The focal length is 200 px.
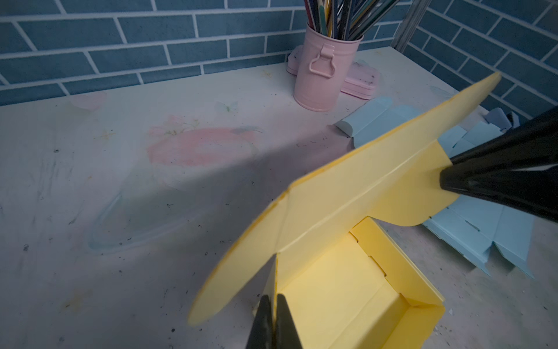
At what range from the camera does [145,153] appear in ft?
0.964

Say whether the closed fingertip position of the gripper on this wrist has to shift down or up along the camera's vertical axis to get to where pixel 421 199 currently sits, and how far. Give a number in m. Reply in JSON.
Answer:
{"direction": "up", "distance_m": 0.044}

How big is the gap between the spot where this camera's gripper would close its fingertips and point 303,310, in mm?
129

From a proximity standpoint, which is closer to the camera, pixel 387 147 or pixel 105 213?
pixel 387 147

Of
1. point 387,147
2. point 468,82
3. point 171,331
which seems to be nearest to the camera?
point 387,147

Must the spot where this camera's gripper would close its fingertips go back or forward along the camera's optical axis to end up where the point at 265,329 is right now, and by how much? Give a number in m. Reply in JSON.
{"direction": "back", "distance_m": 0.023}

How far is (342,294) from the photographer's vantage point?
21.5cm

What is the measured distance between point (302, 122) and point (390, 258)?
0.842 feet

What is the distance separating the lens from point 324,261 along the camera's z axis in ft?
0.752

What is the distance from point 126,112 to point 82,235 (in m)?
0.208

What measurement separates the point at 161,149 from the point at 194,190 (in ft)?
0.303

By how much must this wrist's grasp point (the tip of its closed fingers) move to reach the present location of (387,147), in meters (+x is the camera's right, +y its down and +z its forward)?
(0.057, -0.070, 0.000)

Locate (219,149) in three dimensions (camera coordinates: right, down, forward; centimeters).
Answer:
(-8.4, -6.1, 31.3)

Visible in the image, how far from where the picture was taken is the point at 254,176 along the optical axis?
292 mm

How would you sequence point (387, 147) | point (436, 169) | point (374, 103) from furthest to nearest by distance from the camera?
point (374, 103)
point (436, 169)
point (387, 147)

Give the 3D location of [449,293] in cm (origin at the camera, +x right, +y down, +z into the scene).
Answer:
(21.5, 11.5, 23.5)

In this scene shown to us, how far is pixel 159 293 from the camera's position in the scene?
0.202m

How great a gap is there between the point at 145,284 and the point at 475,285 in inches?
15.35

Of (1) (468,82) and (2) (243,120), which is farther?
(1) (468,82)

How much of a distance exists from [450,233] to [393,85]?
0.380m

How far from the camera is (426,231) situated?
275 millimetres

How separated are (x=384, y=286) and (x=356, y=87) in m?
0.372

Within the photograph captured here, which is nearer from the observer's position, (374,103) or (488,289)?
(488,289)

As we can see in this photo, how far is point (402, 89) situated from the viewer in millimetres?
487

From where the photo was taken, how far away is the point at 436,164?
0.143m

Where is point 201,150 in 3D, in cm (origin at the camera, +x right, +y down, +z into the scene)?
(-11.1, -5.9, 30.8)

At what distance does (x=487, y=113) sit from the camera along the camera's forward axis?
477 millimetres
